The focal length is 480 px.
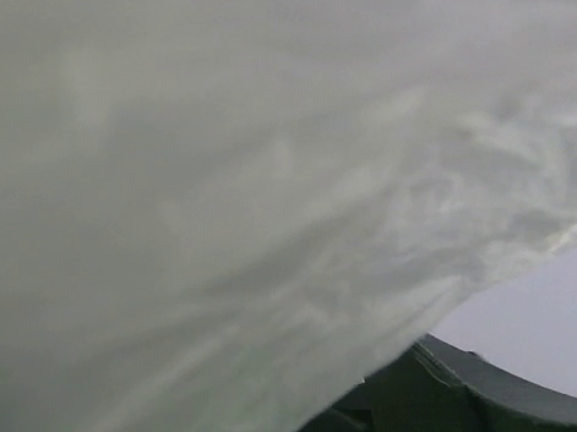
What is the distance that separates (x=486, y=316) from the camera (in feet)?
2.137

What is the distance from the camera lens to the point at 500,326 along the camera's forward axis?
25.26 inches

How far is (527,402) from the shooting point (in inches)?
2.92

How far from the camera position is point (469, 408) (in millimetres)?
76

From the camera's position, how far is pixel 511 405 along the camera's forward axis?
0.229ft
